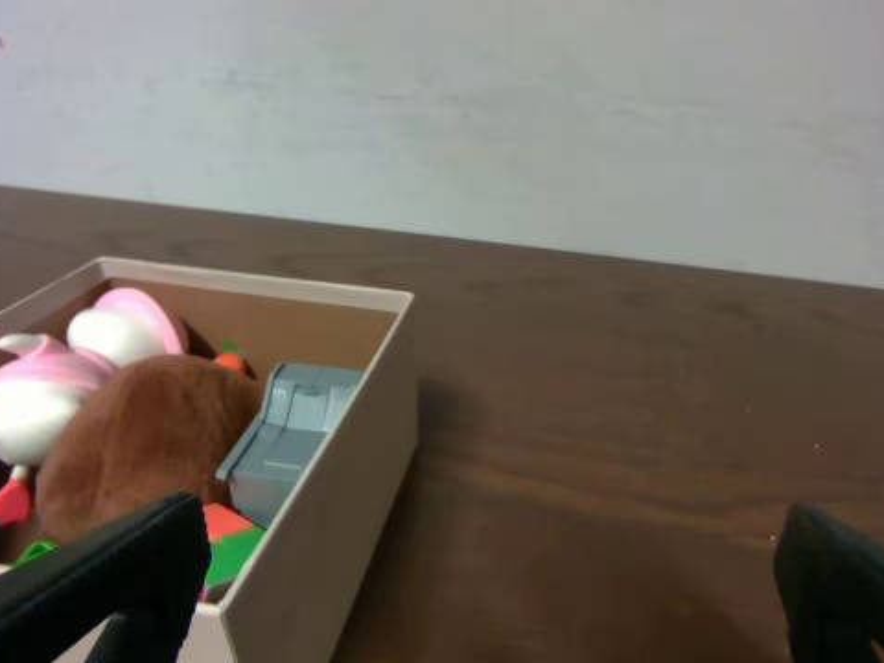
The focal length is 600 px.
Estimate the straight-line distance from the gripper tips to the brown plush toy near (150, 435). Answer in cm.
Distance is 19.9 cm.
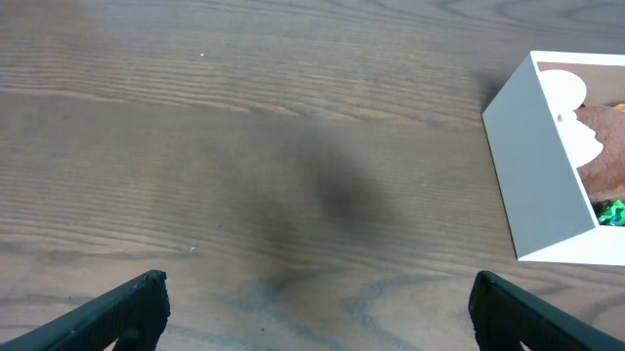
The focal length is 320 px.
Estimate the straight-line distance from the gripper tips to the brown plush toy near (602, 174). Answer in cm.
Distance is 32.9 cm.
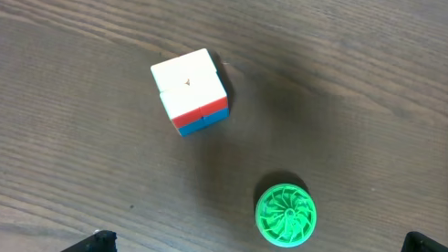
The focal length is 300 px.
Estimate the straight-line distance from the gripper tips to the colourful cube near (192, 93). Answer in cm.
Distance is 16.7 cm.
